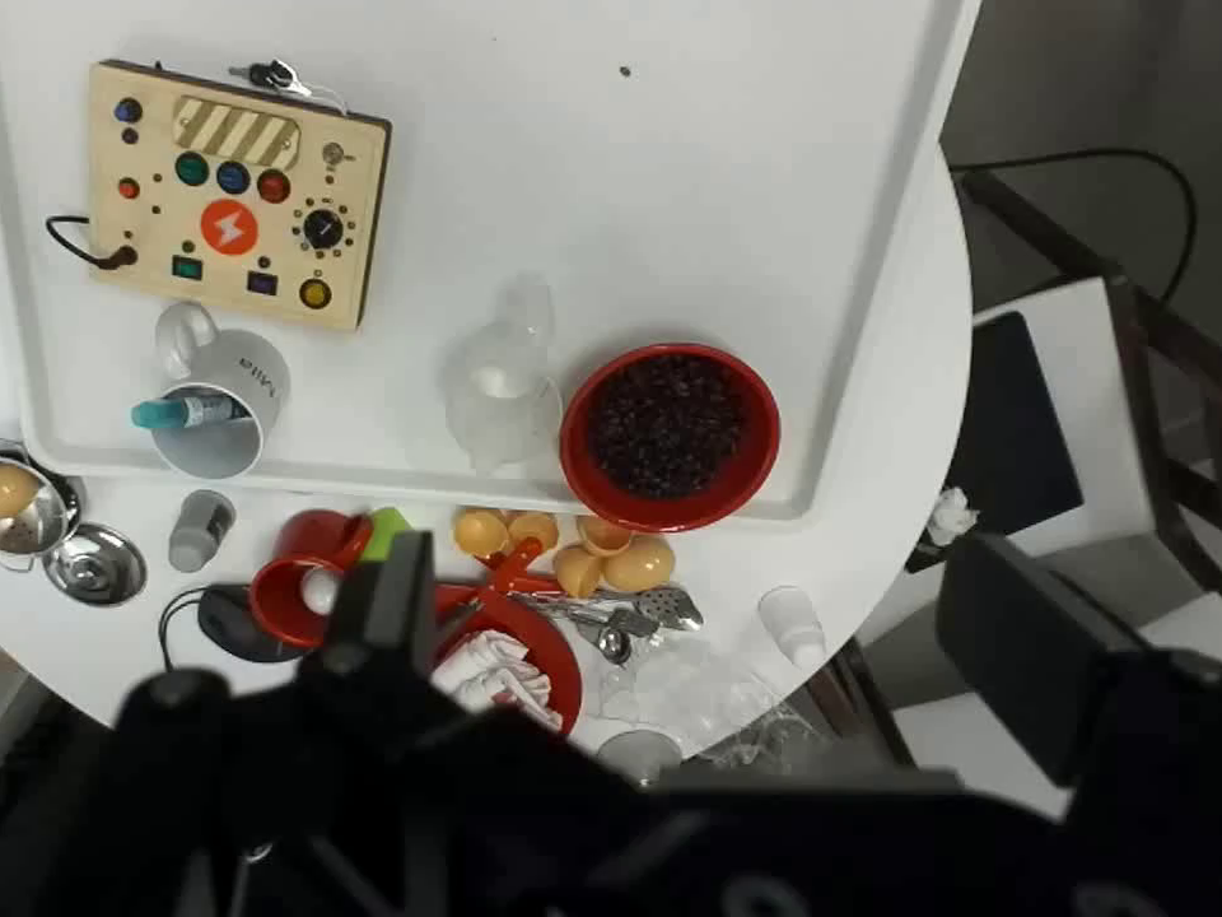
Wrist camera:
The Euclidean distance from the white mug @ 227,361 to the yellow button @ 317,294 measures 80 mm.
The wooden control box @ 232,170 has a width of 196 mm.
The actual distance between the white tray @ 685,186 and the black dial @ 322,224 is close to 253 mm.
